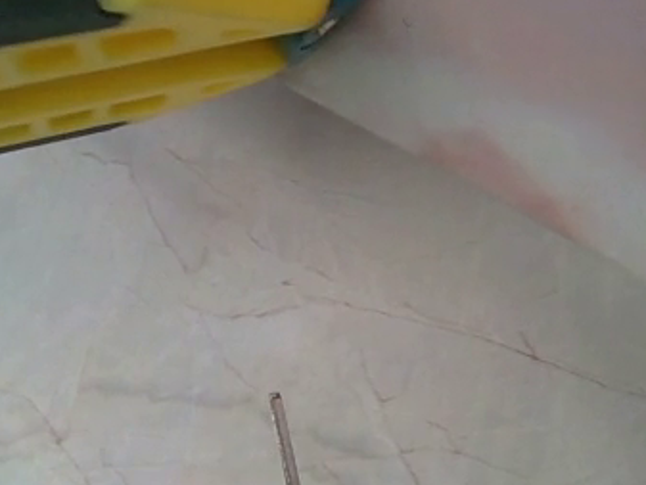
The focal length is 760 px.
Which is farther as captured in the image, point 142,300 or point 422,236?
point 142,300

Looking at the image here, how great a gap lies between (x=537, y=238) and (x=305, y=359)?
0.228ft

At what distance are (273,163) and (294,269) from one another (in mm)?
42

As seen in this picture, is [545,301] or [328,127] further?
[328,127]

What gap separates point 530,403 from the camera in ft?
0.575

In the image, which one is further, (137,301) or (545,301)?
(137,301)

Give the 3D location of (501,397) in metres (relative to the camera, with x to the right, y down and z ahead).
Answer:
(0.043, 0.037, 0.179)

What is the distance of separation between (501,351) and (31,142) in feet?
0.382

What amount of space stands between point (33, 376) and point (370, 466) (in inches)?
5.06

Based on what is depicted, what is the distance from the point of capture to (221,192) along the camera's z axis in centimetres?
25.2

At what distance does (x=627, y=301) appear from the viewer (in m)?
0.177

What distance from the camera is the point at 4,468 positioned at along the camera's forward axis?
0.775 ft

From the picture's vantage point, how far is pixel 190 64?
0.120 meters

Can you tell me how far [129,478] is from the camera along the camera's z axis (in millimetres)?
214

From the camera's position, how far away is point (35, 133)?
4.96 inches

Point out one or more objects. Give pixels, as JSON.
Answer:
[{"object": "key", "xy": [292, 470]}]

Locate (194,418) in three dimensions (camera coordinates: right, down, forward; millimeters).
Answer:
(-37, 51, 214)

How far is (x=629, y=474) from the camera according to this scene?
15.9 cm
